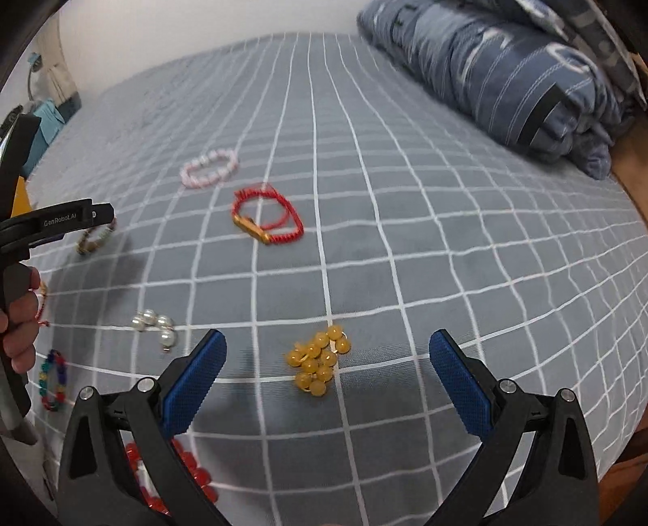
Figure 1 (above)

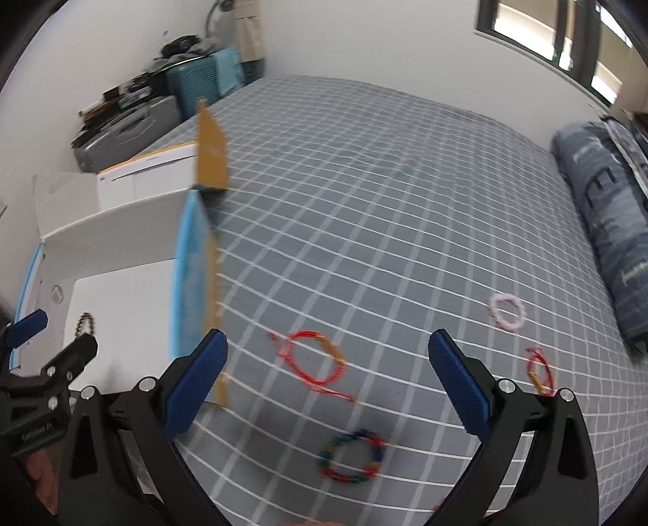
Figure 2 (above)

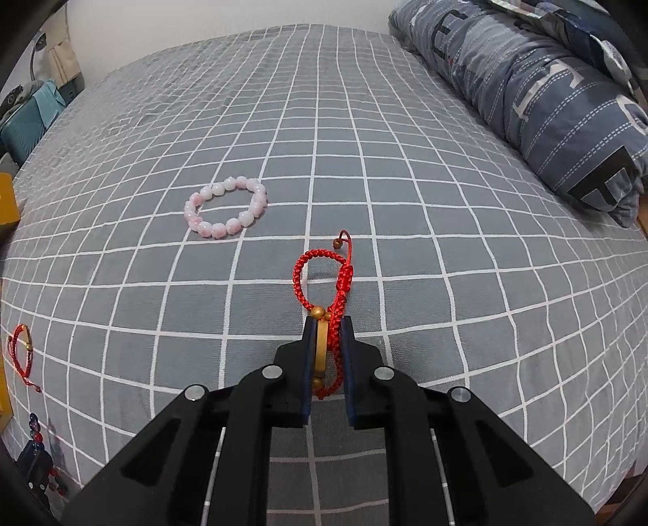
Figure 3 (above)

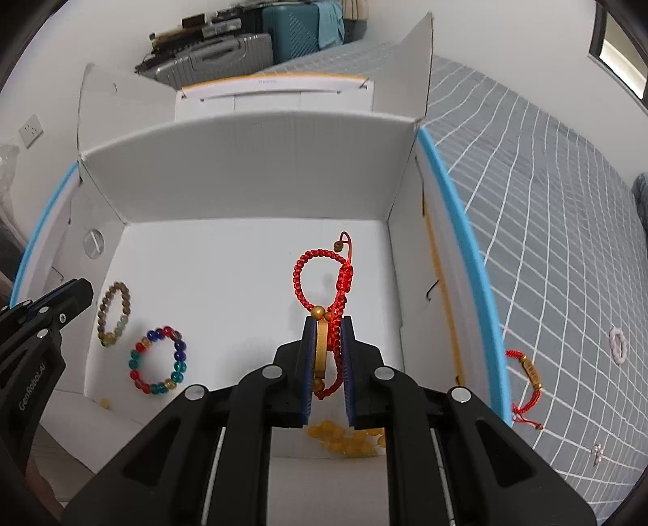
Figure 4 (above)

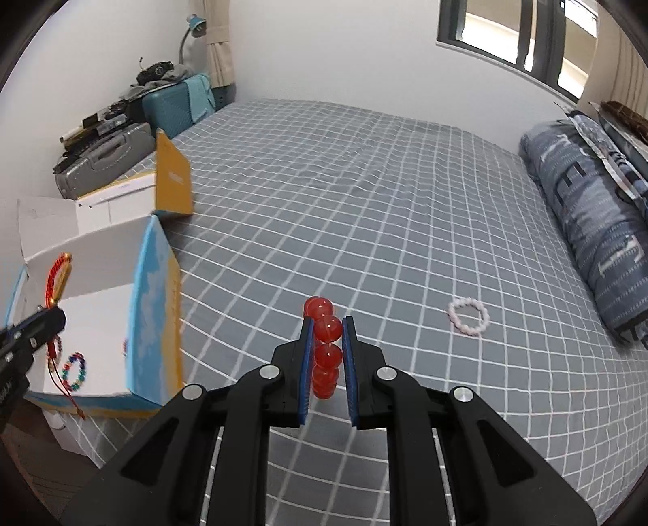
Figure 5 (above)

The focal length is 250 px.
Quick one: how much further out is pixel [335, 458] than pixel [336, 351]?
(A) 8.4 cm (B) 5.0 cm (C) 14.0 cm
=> A
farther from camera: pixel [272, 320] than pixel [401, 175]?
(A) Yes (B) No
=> B
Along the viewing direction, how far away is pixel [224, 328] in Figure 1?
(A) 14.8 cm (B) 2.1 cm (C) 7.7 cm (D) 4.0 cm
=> A
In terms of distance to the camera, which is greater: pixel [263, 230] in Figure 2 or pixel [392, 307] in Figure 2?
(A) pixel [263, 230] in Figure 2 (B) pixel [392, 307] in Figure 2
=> A
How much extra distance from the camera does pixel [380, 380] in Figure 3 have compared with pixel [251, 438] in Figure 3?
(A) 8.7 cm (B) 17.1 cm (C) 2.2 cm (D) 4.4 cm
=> C
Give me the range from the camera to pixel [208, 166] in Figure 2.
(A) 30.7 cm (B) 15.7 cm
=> A
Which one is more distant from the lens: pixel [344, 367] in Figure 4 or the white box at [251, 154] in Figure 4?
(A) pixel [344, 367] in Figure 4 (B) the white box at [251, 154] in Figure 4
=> B
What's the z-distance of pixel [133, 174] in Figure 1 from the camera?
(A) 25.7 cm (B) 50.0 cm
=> A
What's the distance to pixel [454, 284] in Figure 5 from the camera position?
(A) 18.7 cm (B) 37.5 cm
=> B
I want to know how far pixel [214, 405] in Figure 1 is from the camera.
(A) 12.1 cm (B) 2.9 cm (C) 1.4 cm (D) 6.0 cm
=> A
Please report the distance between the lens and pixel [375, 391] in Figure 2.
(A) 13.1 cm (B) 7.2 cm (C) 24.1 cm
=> C
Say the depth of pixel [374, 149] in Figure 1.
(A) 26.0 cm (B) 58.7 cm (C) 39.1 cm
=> A
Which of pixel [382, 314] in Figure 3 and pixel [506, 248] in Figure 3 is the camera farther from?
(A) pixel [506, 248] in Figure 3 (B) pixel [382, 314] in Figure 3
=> A
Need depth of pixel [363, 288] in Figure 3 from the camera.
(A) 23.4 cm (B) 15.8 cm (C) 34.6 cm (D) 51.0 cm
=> B
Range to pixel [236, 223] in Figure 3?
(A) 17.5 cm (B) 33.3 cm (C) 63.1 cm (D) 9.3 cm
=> A
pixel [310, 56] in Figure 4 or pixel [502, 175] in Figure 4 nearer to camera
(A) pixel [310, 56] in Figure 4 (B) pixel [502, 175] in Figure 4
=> B
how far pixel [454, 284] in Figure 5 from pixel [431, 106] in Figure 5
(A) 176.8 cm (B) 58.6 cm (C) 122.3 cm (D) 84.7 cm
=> D
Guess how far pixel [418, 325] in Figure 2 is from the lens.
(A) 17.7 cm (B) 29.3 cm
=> B
